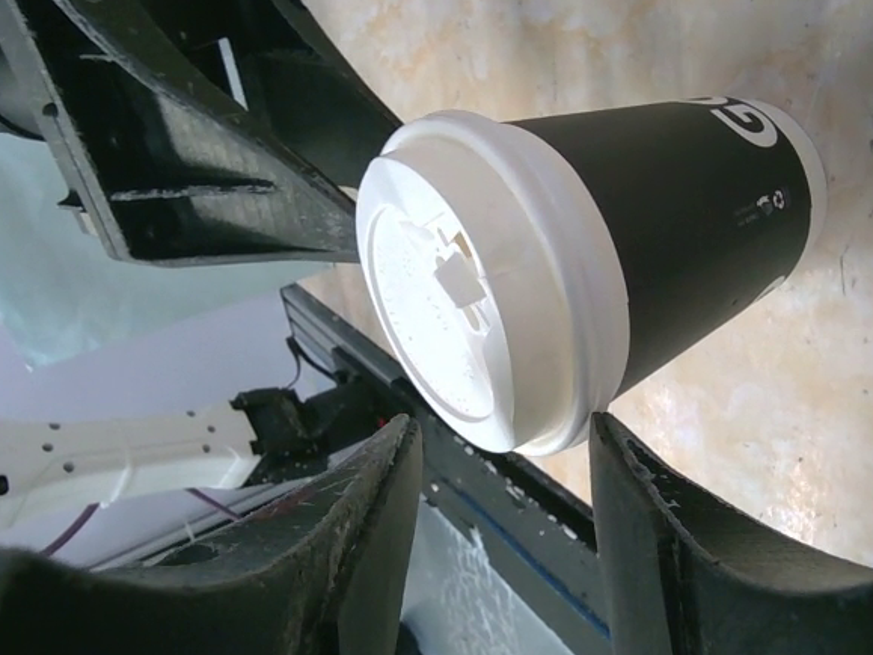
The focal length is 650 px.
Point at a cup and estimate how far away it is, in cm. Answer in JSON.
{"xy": [572, 236], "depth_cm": 13.1}
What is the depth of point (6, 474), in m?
0.418
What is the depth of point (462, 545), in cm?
60.5
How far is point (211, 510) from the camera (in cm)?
92.3
